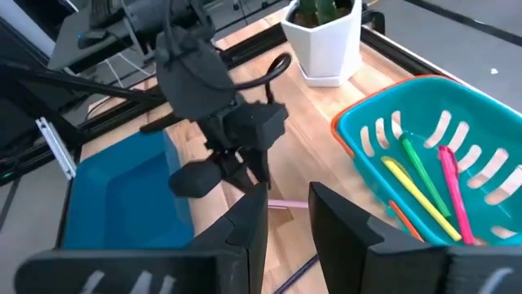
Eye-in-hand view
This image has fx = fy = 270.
- To reach the pink pen near <450, 167> from the image centre, should the gripper move towards or away from the image's right edge? Format: JSON
- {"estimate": "towards"}
- If the arm reached for the image centre instead of the green pen near <403, 139>, which way would it be off from the green pen near <403, 139>, right or left? Format: JSON
- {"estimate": "left"}
